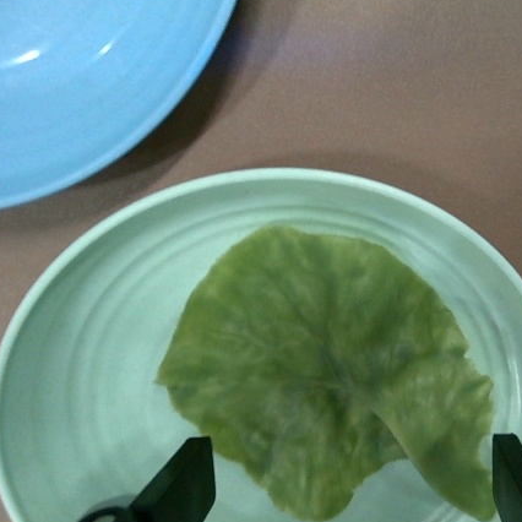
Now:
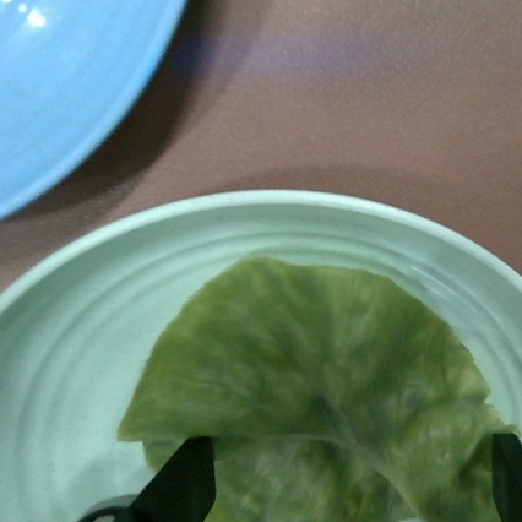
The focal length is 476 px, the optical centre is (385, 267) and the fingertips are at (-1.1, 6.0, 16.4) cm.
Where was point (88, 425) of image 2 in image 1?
[127, 365]
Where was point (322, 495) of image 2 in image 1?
[323, 433]
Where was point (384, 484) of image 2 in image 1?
[377, 428]
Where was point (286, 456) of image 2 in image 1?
[293, 399]
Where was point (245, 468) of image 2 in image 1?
[257, 408]
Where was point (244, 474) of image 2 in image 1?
[255, 413]
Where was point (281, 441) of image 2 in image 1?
[289, 386]
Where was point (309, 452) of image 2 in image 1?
[313, 395]
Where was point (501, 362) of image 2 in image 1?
[479, 325]
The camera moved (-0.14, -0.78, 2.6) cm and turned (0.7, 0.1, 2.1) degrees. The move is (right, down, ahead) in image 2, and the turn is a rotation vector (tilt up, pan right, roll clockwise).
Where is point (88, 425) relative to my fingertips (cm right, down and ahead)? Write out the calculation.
In image 1: (127, 365)
Lens distortion: small
With the camera's turn undone = (127, 365) rotated by (-0.7, -0.1, -2.1) degrees = (129, 381)
Disparity in y = 381 − 425 = -44 px
Pixels from centre = 381 − 267 = 114 px
Depth = (focal length × move down − pixels from centre × move ahead) ÷ disparity = (476 × (-0.78) − 114 × 2.6) ÷ (-44) = (-371.28 − 296.4) ÷ (-44) = -667.68 ÷ (-44) = 15.2 cm
Right of the camera = (x − centre x) × depth ÷ focal length = (88 − 385) × 15.2 ÷ 476 = -9.5 cm
Down from the camera = (y − centre y) × depth ÷ focal length = (425 − 267) × 15.2 ÷ 476 = 5.0 cm
From the fingertips = (right, down, depth) − fingertips = (-9.5, 5.0, 15.2) − (-1.1, 6.0, 16.4) = (-8.4, -1.0, -1.2) cm
Would the fingertips close on that exact spot? no
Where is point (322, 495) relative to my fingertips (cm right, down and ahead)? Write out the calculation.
In image 1: (323, 433)
Lens distortion: small
With the camera's turn undone = (323, 433) rotated by (-0.7, -0.1, -2.1) degrees = (328, 442)
Disparity in y = 442 − 495 = -53 px
Pixels from centre = 442 − 267 = 175 px
Depth = (focal length × move down − pixels from centre × move ahead) ÷ disparity = (476 × (-0.78) − 175 × 2.6) ÷ (-53) = (-371.28 − 455) ÷ (-53) = -826.28 ÷ (-53) = 15.6 cm
Right of the camera = (x − centre x) × depth ÷ focal length = (322 − 385) × 15.6 ÷ 476 = -2.1 cm
Down from the camera = (y − centre y) × depth ÷ focal length = (495 − 267) × 15.6 ÷ 476 = 7.5 cm
From the fingertips = (right, down, depth) − fingertips = (-2.1, 7.5, 15.6) − (-1.1, 6.0, 16.4) = (-1.0, 1.5, -0.8) cm
Would the fingertips close on that exact spot? maybe
